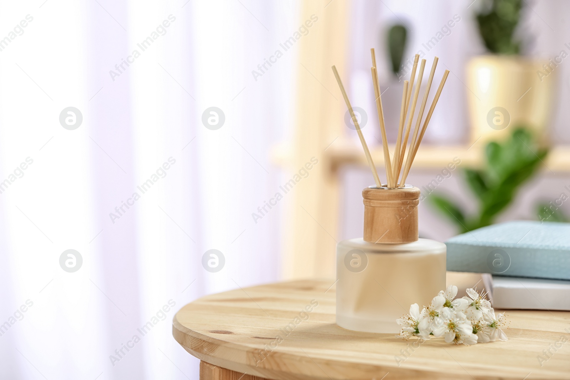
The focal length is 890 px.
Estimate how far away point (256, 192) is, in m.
1.25
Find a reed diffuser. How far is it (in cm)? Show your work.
Position in the image: (389, 226)
Edges: (378, 331), (416, 55)
Size in the image = √((416 − 378)² + (331 − 55)²) = 279 px
Physical size ≈ 19.4 cm
Distance from the camera = focal length × physical size ÷ size in the image = 890 × 19.4 ÷ 279 = 61.9 cm
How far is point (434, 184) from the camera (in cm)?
161.6
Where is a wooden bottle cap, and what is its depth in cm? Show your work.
Position in the image: (391, 214)
Edges: (381, 243), (400, 187)
Size in the image = √((400 − 381)² + (243 − 187)²) = 59 px
Physical size ≈ 4.1 cm
Distance from the camera = focal length × physical size ÷ size in the image = 890 × 4.1 ÷ 59 = 61.8 cm
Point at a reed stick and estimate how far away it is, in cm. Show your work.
Position in the image: (381, 118)
Edges: (372, 48), (389, 186)
Size in the image = √((389 − 372)² + (186 − 48)²) = 139 px
Physical size ≈ 9.9 cm
Distance from the camera = focal length × physical size ÷ size in the image = 890 × 9.9 ÷ 139 = 63.4 cm
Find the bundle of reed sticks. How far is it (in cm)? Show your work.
Position in the image: (403, 125)
Edges: (388, 187), (416, 54)
Size in the image = √((416 − 388)² + (187 − 54)²) = 136 px
Physical size ≈ 9.8 cm
Distance from the camera = focal length × physical size ÷ size in the image = 890 × 9.8 ÷ 136 = 64.1 cm
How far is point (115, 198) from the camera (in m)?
0.95
